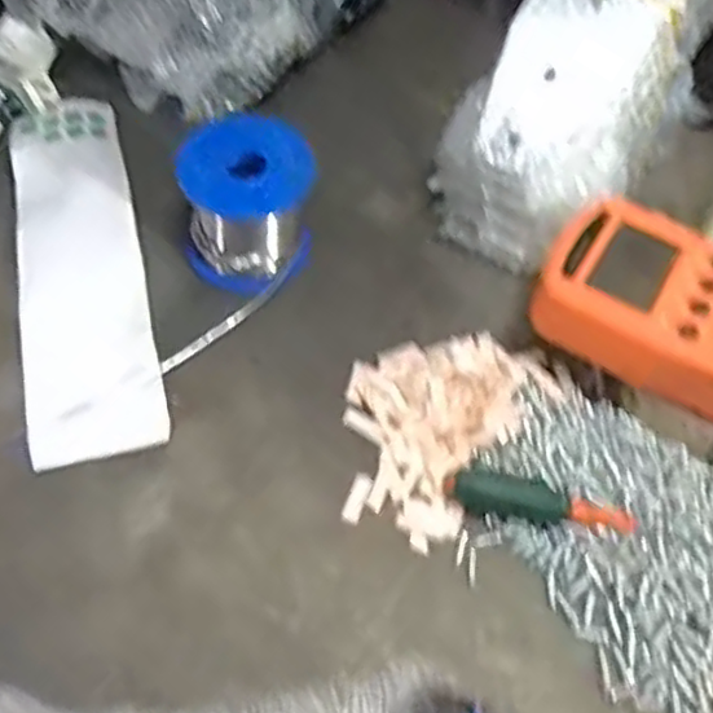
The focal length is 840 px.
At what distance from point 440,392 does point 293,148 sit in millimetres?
132

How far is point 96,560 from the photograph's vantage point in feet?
1.161

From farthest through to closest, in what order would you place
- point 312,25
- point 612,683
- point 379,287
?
1. point 312,25
2. point 379,287
3. point 612,683

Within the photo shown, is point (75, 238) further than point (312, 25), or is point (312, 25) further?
point (312, 25)

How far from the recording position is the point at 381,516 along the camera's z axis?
0.365 meters

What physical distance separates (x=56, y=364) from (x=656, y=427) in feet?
0.884

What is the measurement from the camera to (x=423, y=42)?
0.537m

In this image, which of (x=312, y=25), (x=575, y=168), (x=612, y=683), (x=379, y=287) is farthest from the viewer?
(x=312, y=25)

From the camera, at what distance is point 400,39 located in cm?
53.9

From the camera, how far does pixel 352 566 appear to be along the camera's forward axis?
35.7 centimetres

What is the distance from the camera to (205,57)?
1.420ft

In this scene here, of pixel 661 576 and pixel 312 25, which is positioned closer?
pixel 661 576

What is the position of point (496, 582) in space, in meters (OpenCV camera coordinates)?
(0.055, 0.090, 0.357)

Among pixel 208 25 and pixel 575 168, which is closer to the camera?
pixel 575 168

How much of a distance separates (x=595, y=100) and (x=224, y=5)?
0.659ft

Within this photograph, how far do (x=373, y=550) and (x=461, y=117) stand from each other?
0.684 feet

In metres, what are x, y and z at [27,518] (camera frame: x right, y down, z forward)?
(-0.141, 0.069, 0.361)

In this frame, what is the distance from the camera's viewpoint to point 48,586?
1.152 feet

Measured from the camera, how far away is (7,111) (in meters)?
0.458

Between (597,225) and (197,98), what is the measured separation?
0.223m

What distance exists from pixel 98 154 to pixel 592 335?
0.911 feet

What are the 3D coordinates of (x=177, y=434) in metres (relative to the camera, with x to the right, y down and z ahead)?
(-0.080, 0.034, 0.377)

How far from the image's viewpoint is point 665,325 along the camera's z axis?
35.1 cm
